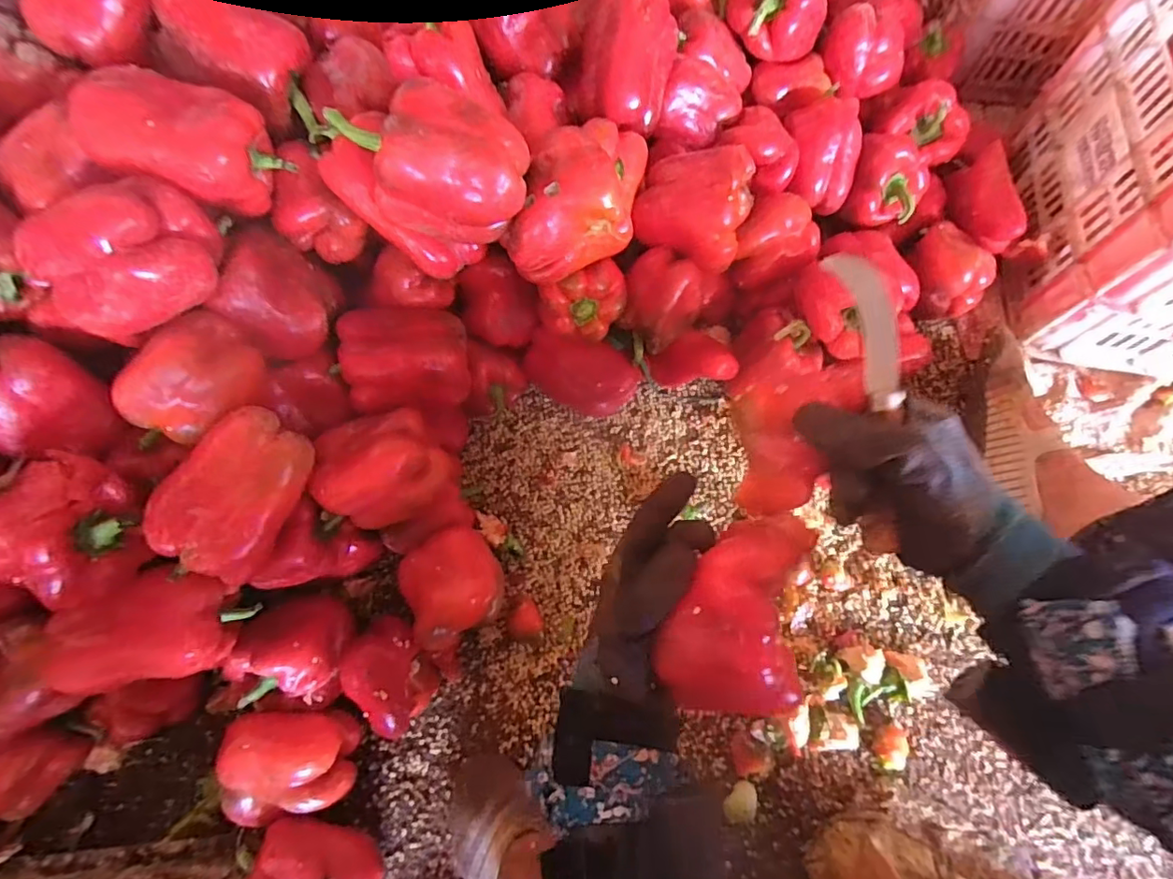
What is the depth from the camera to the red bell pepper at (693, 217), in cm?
51.3
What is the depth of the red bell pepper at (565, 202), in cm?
44.9
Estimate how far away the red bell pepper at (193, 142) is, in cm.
42.8
